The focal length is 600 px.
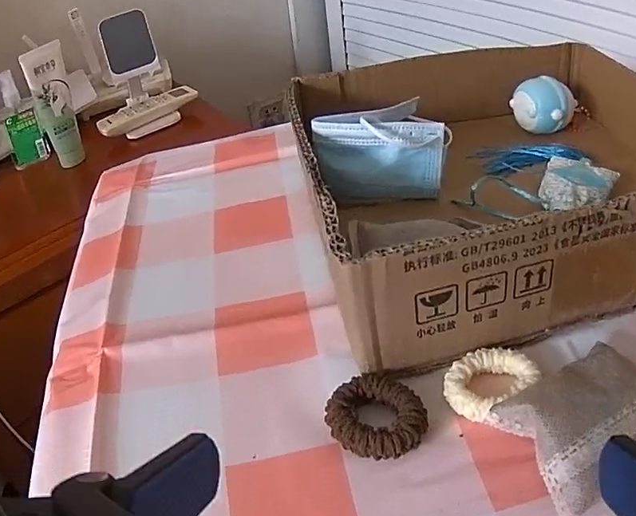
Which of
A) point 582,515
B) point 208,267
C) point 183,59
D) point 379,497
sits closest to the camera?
point 582,515

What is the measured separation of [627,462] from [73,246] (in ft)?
1.883

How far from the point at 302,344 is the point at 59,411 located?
0.478ft

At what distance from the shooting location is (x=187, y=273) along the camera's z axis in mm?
384

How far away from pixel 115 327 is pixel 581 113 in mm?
407

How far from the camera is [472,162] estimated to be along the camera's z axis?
1.381 feet

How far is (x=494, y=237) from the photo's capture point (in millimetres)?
246

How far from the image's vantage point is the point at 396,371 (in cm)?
28.6

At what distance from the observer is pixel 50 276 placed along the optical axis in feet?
1.916

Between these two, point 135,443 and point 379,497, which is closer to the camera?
point 379,497

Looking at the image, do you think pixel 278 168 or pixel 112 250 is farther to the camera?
pixel 278 168

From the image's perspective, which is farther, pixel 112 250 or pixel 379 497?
pixel 112 250

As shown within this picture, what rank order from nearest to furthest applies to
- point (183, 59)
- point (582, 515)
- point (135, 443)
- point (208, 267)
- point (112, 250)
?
1. point (582, 515)
2. point (135, 443)
3. point (208, 267)
4. point (112, 250)
5. point (183, 59)

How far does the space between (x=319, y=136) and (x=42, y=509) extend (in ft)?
1.033

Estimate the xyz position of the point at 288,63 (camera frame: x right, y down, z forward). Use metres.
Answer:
(-0.065, -0.377, 1.116)

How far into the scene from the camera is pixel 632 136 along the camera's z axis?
1.335 feet

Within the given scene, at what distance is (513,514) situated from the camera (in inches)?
8.68

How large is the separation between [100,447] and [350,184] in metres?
0.217

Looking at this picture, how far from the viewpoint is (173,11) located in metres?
0.942

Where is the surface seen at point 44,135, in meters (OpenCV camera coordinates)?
(-0.365, -0.164, 0.718)

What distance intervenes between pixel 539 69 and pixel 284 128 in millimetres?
233

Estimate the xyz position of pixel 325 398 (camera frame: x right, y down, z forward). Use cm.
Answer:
(0.3, 6.9, 28.9)

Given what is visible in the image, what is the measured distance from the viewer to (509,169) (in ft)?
1.325
